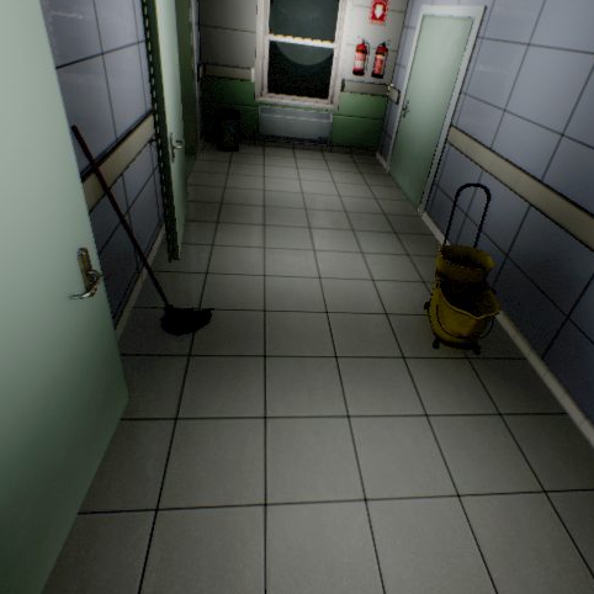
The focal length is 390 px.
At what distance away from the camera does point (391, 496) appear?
2.01m

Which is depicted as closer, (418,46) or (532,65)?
(532,65)

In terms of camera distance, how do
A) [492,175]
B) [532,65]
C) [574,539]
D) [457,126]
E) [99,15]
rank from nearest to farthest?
[574,539] < [99,15] < [532,65] < [492,175] < [457,126]

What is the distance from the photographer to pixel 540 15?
2900mm

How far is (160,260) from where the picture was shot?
11.7 feet

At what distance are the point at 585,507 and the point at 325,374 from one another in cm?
158

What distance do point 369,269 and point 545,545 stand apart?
247cm

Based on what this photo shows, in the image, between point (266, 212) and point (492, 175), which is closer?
point (492, 175)

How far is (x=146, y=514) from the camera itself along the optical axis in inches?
73.2

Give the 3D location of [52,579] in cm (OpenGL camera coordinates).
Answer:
(-97, -113, -164)

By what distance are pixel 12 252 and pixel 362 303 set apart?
2.55 m

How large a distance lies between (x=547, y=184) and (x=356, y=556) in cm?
272

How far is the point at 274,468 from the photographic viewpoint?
2084 mm

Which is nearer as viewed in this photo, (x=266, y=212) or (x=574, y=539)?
(x=574, y=539)

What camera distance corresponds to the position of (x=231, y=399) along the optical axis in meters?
2.41

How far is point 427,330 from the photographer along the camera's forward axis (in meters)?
3.11

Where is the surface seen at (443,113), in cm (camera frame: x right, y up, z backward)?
(168, 210, -442)

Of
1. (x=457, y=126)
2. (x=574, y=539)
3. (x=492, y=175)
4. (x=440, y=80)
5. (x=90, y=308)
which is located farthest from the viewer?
(x=440, y=80)

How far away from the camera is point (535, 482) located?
7.01 feet

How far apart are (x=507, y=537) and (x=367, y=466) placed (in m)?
0.73

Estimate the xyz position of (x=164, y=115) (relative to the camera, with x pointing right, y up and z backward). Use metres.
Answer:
(-0.94, 1.30, -2.83)

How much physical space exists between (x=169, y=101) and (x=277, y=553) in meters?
3.06

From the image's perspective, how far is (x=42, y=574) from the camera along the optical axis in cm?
157
